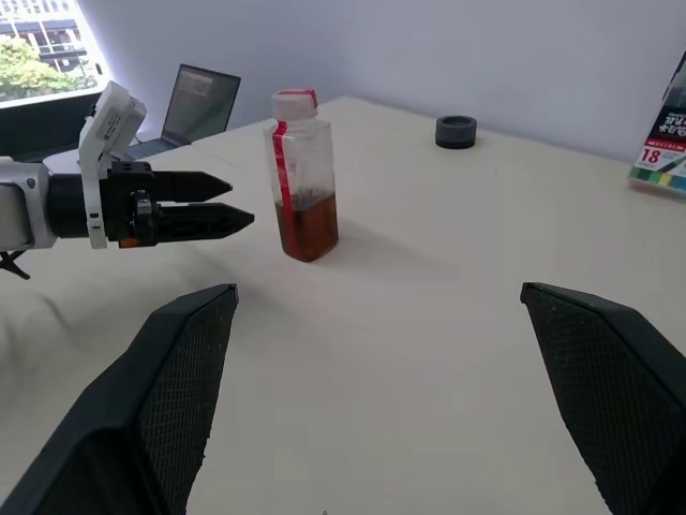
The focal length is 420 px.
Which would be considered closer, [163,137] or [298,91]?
[298,91]

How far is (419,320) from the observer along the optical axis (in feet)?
1.13

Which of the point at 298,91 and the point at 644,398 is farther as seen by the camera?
the point at 298,91

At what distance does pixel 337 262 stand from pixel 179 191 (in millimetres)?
159

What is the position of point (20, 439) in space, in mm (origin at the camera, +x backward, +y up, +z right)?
(-280, -121, -212)

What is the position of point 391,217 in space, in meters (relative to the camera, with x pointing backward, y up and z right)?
(-0.481, 0.047, 0.062)

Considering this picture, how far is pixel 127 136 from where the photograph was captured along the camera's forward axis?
0.924ft

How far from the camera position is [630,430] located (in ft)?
0.21

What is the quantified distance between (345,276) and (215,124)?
67.5cm

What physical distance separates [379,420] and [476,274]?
177 mm

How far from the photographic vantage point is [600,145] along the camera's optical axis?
0.59 metres

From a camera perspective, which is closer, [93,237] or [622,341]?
[622,341]

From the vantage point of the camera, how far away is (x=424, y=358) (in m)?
0.31

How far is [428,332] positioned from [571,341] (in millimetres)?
254

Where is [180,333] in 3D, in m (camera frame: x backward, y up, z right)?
(-0.071, -0.013, -0.026)

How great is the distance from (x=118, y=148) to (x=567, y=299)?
289 mm

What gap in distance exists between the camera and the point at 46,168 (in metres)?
0.28

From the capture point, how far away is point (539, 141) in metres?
0.65

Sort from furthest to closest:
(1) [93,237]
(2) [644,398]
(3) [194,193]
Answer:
1. (3) [194,193]
2. (1) [93,237]
3. (2) [644,398]

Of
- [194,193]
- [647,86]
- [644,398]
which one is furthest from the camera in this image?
[647,86]

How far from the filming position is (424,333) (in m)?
0.33

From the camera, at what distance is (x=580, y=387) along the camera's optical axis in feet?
0.26

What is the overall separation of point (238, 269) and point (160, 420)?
0.36m
